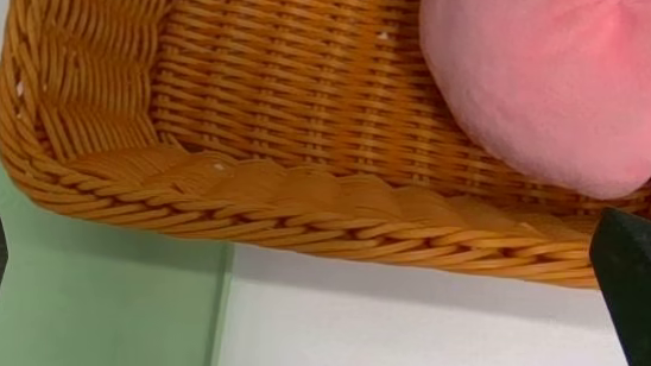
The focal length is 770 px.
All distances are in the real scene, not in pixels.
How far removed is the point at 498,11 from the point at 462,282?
0.126 metres

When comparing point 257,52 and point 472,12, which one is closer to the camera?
point 472,12

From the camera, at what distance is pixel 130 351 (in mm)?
332

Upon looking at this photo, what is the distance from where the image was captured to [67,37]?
0.290 m

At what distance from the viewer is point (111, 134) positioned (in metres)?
0.305

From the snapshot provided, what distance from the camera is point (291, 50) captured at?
35.0cm

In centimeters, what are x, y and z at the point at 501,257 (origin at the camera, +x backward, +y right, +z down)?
(-26.2, 5.7, 2.5)

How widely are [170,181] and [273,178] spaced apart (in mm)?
49

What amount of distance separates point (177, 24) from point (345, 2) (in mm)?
75

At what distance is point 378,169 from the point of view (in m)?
0.341

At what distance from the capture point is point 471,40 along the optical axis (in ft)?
0.917

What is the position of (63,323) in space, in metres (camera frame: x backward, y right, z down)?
(-0.333, -0.119, 0.063)

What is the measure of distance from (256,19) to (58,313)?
0.159m

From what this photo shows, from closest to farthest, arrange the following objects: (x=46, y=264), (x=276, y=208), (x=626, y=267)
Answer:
(x=626, y=267), (x=276, y=208), (x=46, y=264)

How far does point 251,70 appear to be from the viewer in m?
0.347

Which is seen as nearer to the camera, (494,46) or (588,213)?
(494,46)

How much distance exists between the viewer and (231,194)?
0.276m

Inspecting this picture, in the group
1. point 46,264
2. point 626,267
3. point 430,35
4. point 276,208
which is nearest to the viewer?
point 626,267

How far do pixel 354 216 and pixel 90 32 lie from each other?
12.9cm

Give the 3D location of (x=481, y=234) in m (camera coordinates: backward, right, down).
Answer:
(-0.263, 0.050, 0.018)

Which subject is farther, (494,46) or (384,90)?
(384,90)

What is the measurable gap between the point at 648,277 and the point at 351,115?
243 millimetres

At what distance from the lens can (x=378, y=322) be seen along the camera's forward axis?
342 millimetres
